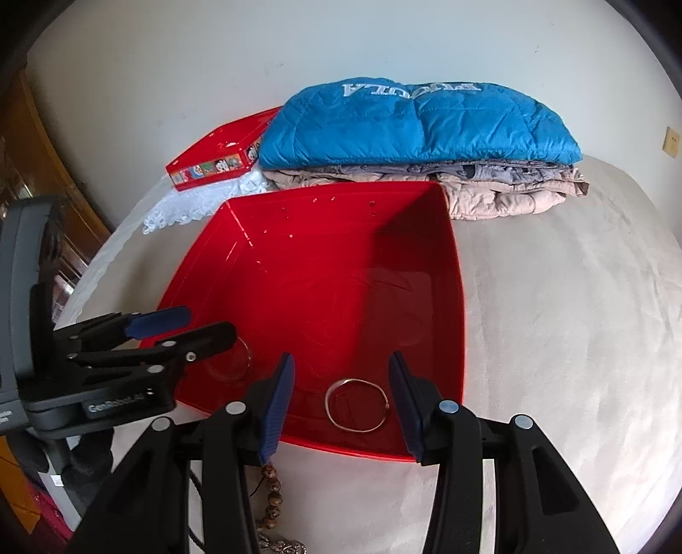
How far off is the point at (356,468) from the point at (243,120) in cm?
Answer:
76.7 cm.
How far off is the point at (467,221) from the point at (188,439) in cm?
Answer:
31.8 cm.
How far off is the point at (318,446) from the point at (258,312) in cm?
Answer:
17.1 cm.
